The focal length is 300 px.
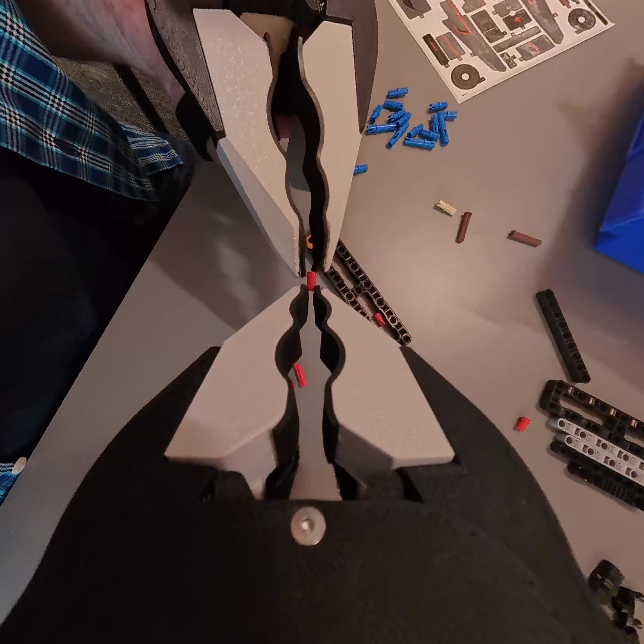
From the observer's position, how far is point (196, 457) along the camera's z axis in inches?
2.48

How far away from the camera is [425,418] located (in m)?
0.073

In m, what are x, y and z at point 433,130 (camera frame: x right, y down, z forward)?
(0.090, -0.155, 0.245)

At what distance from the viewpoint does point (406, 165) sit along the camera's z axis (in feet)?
0.801

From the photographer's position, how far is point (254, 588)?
0.140 feet

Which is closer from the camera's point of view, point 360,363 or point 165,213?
point 360,363

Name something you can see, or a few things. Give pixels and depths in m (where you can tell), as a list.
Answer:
- blue box [643, 192]: 0.197 m
- little red pin [311, 280]
- sticker sheet [488, 19]: 0.267 m

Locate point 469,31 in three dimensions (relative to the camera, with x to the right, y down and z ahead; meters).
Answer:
(0.128, -0.253, 0.264)

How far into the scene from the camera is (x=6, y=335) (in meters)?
0.161

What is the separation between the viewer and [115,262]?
22.5cm

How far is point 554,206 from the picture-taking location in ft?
0.809

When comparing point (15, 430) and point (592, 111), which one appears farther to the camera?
point (592, 111)

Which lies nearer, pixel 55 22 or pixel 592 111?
pixel 55 22

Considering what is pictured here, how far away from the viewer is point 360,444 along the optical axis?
6.8 centimetres

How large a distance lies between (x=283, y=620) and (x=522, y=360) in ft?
0.797

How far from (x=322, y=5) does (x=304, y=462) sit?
0.245 m

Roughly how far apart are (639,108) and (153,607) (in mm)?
429

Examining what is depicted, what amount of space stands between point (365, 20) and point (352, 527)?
0.594 ft
